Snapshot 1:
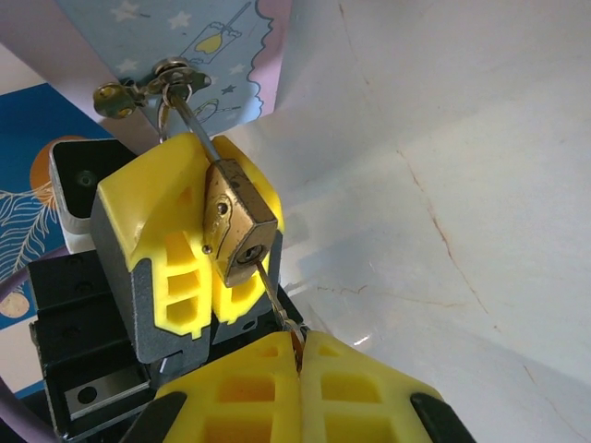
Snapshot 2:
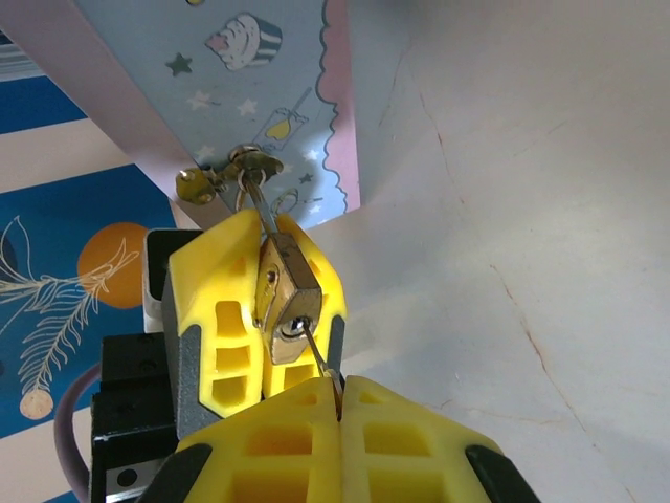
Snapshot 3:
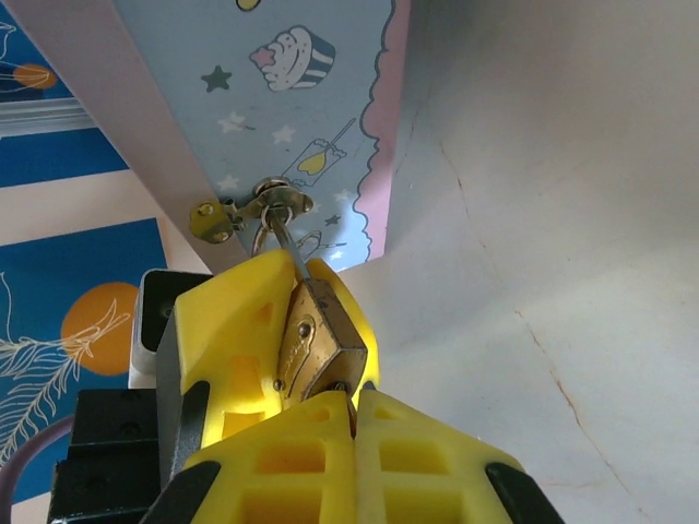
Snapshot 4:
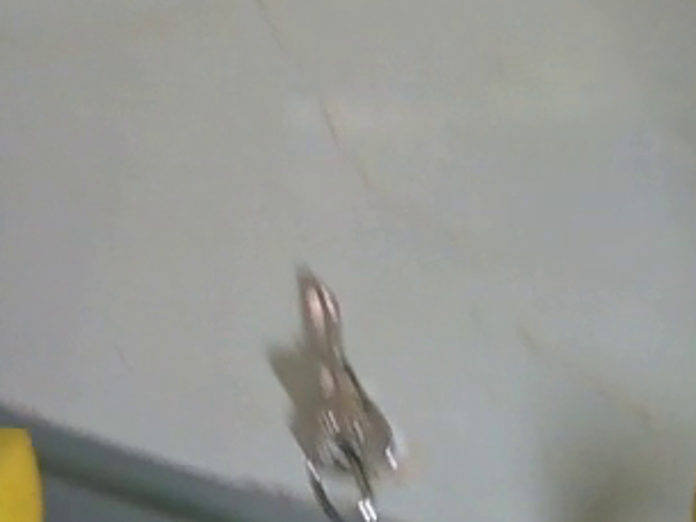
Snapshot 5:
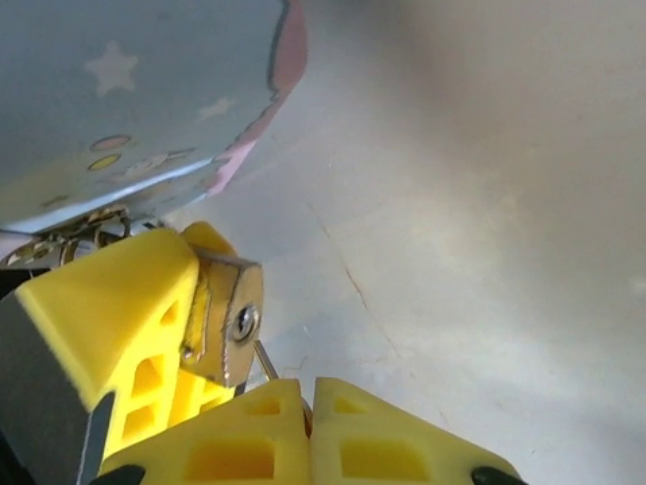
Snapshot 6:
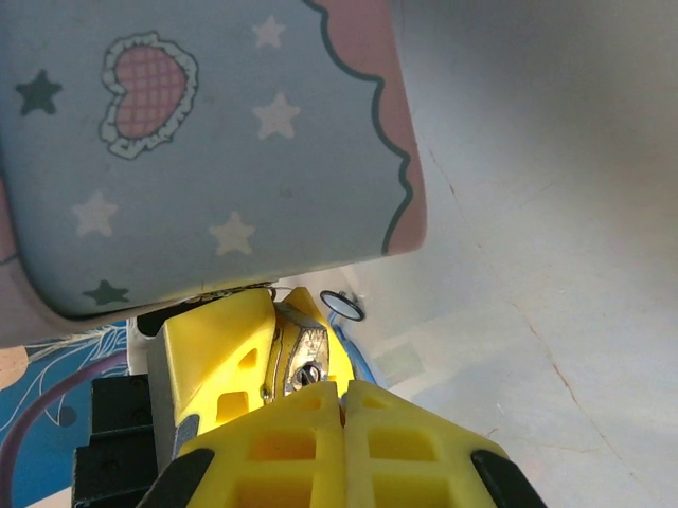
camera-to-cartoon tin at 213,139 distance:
0.06 meters.
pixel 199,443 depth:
0.07 meters.
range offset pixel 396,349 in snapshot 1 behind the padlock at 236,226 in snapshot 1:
0.08 meters.
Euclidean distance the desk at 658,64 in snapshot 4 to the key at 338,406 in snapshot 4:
0.08 meters.
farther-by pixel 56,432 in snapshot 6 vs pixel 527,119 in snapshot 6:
0.65 meters.
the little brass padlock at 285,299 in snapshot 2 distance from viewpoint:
0.11 meters.
